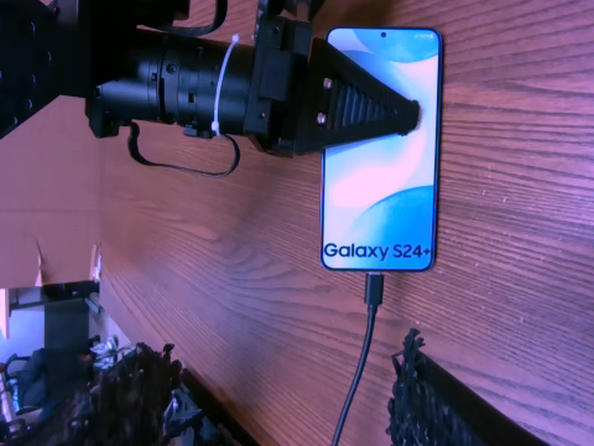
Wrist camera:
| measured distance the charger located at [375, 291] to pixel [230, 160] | 24 centimeters |
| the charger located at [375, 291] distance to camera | 28 centimeters |
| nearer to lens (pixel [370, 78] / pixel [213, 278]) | pixel [370, 78] |
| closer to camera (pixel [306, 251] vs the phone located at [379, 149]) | the phone located at [379, 149] |
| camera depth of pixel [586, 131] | 21 centimeters |
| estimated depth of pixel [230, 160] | 45 centimeters |
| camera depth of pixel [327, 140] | 24 centimeters |
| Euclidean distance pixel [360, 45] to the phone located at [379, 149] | 7 centimeters |
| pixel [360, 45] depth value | 26 centimeters |
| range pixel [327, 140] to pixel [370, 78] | 4 centimeters |
